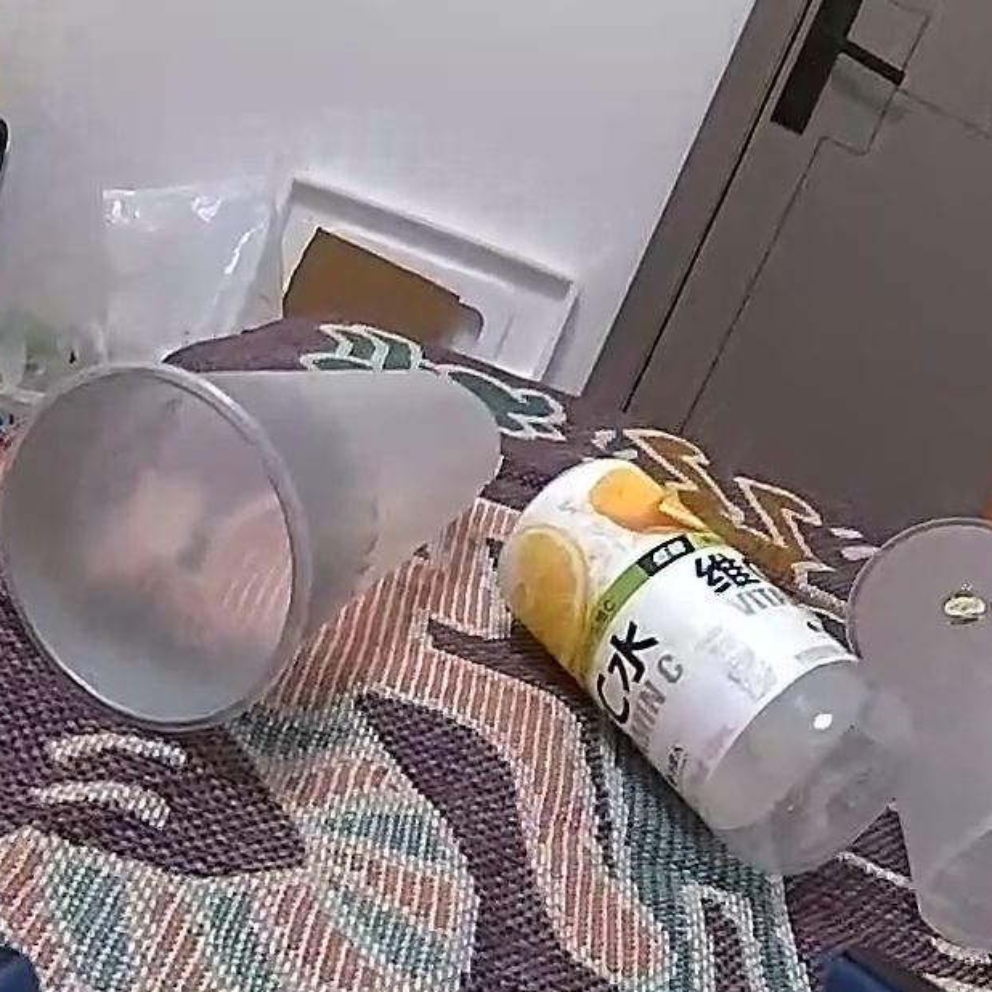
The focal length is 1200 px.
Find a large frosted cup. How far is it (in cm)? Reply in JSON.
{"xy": [225, 551], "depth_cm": 25.4}
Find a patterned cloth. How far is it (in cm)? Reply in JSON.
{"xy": [289, 920], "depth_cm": 24.6}
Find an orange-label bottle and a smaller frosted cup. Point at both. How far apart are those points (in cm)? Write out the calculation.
Orange-label bottle: at (691, 663), depth ≈ 30.3 cm
Smaller frosted cup: at (979, 760), depth ≈ 32.5 cm
Offset across the image ≈ 9.8 cm
Depth offset = 32.5 - 30.3 = 2.2 cm
Distance = √(offset across the image² + depth offset²) = √(9.8² + 2.2²) = 10.0 cm
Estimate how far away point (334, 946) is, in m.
0.243
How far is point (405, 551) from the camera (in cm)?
33.7
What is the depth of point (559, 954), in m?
0.268
